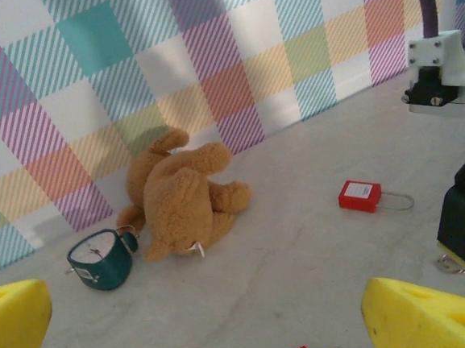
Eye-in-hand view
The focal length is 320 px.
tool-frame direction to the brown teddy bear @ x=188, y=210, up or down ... down
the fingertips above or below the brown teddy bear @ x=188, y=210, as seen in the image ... below
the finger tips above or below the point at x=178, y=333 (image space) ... above
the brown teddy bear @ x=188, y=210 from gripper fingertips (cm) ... 33.2
